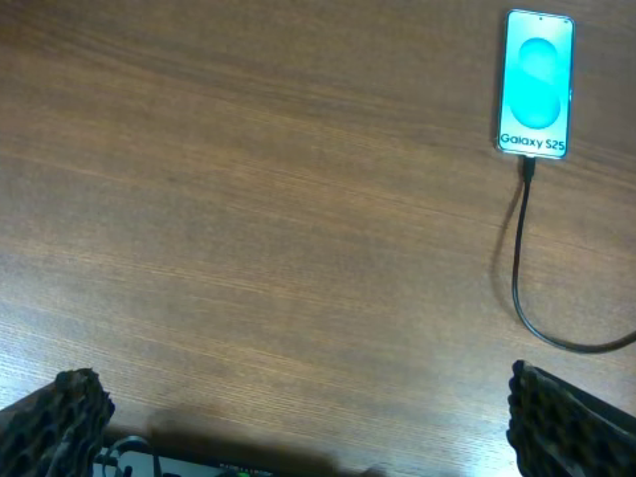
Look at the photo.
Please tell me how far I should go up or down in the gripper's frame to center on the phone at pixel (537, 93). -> The vertical component of the phone at pixel (537, 93)'s offset from the gripper axis, in the wrist image, is 1.6 centimetres up.
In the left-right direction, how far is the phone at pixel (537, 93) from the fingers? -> Laterally, the phone at pixel (537, 93) lies away from the gripper tips by 22.1 centimetres right.
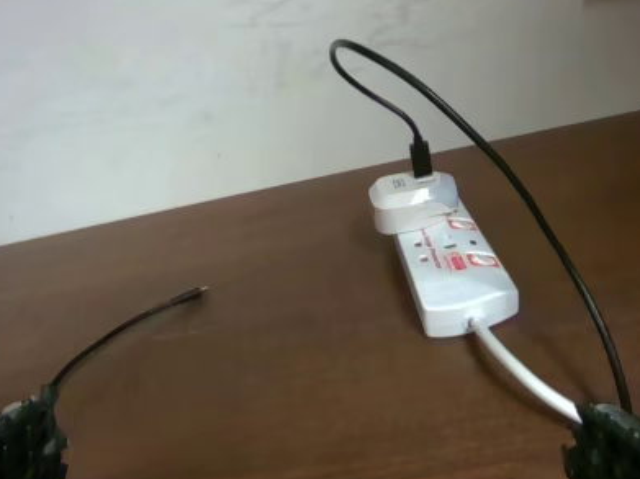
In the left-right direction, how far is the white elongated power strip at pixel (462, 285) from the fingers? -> Laterally, the white elongated power strip at pixel (462, 285) lies away from the gripper tips by 9.5 centimetres right.
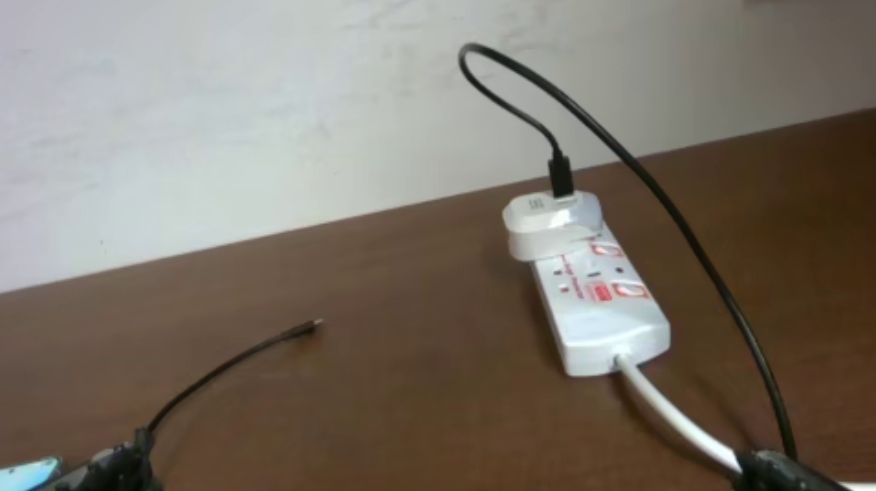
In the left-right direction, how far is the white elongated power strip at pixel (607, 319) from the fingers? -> Laterally, the white elongated power strip at pixel (607, 319) lies away from the gripper tips by 9.4 centimetres right.
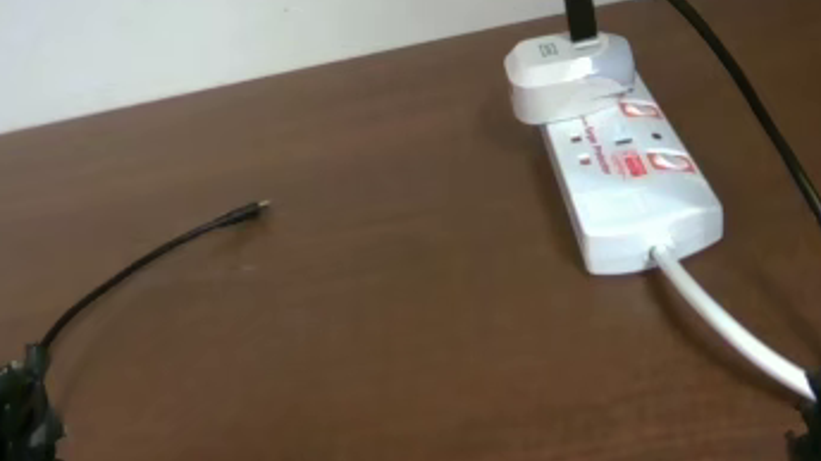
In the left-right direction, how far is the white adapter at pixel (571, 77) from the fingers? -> Laterally, the white adapter at pixel (571, 77) lies away from the gripper tips by 7.4 centimetres right.
